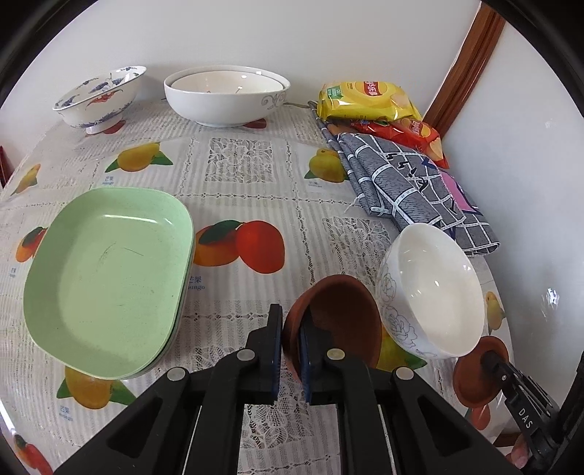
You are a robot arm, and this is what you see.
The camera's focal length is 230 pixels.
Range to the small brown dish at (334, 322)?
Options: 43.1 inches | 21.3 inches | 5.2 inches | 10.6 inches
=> 5.2 inches
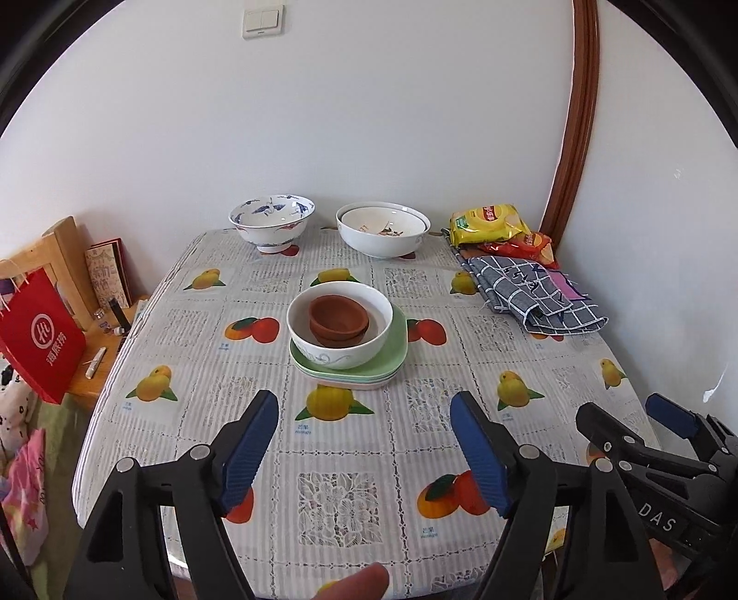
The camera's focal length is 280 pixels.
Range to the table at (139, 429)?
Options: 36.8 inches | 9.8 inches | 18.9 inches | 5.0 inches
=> 9.8 inches
